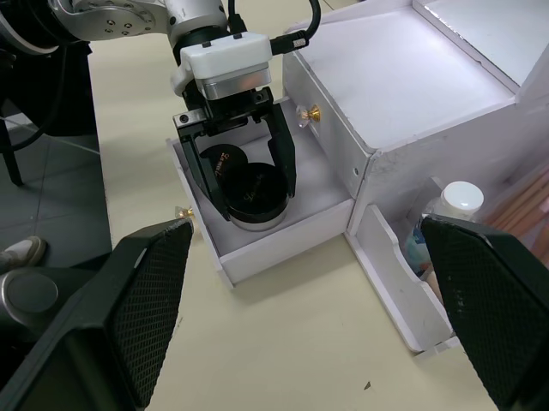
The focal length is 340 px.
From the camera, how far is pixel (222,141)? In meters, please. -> Approximately 0.344 m
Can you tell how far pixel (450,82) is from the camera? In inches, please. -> Approximately 10.1 in
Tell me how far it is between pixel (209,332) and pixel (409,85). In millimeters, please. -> Approximately 251 mm
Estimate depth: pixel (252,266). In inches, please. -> Approximately 11.0 in
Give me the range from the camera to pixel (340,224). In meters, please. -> Approximately 0.296 m
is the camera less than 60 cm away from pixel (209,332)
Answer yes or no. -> Yes
